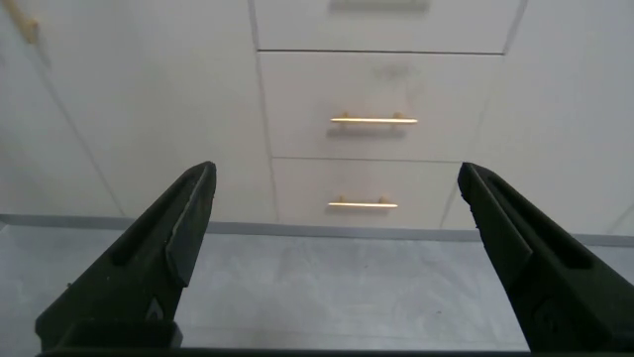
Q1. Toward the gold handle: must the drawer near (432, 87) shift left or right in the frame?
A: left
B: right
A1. A

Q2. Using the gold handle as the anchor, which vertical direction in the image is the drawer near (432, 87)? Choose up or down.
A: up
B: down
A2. B

